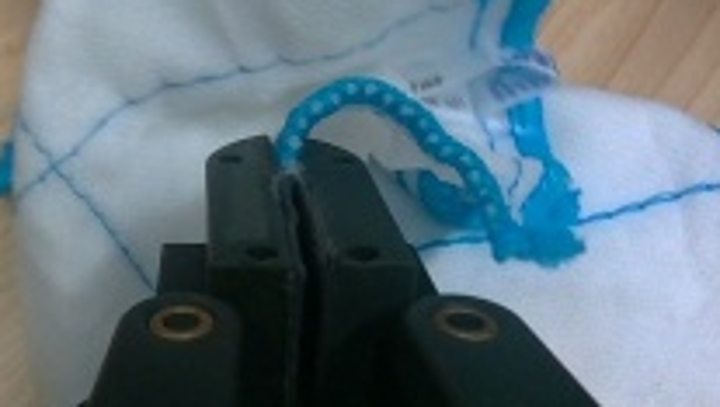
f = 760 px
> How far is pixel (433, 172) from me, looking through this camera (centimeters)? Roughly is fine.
That's 13 centimeters.
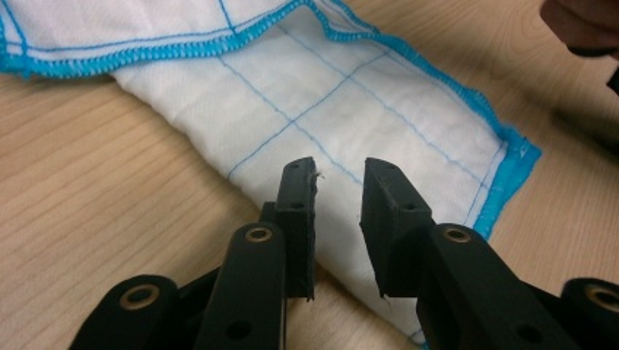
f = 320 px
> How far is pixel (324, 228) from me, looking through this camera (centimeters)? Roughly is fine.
That's 12 centimeters.
